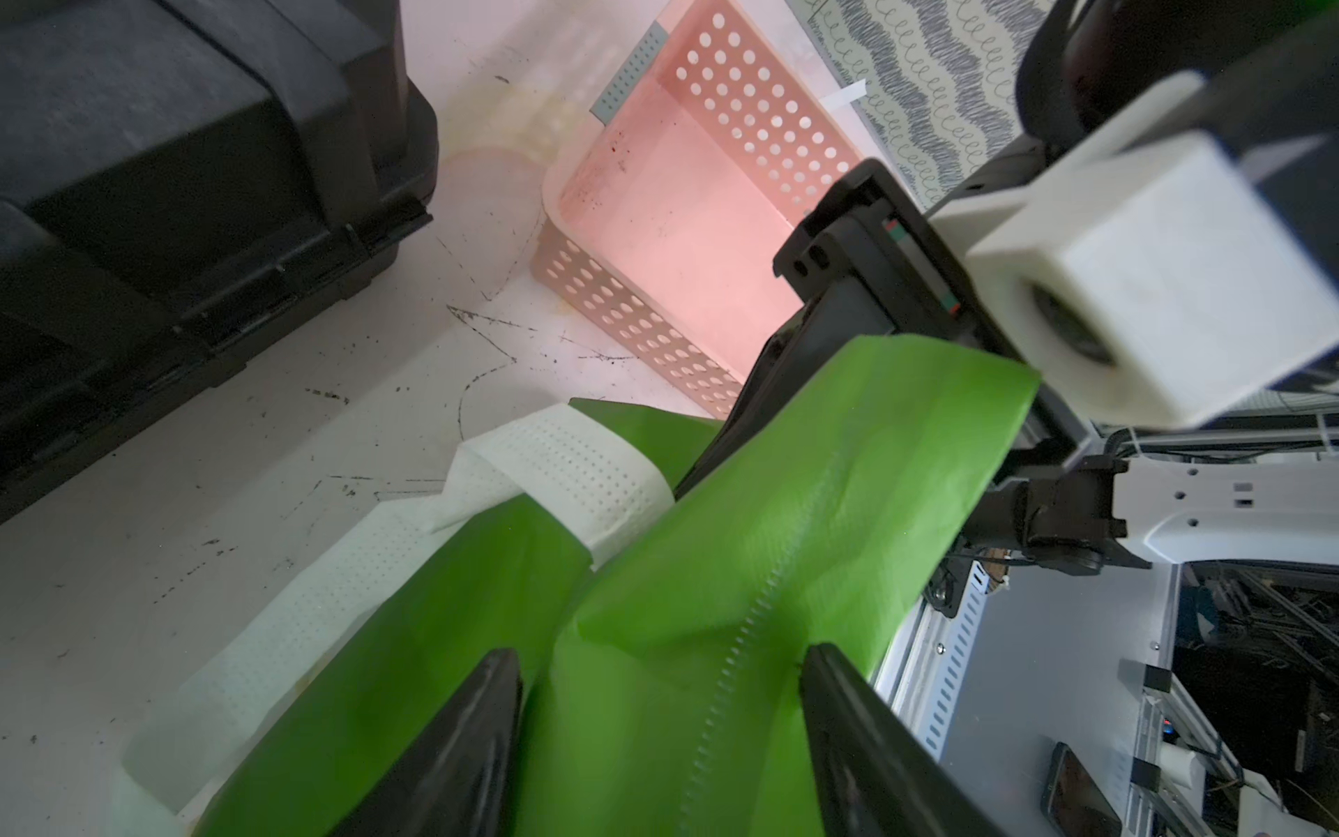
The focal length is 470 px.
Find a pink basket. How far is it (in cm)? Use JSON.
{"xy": [681, 190], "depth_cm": 37.6}
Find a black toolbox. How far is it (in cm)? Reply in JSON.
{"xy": [220, 137], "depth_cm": 11.4}
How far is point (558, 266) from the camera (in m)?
0.284
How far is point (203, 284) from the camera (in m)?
0.145
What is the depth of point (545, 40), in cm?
33.5
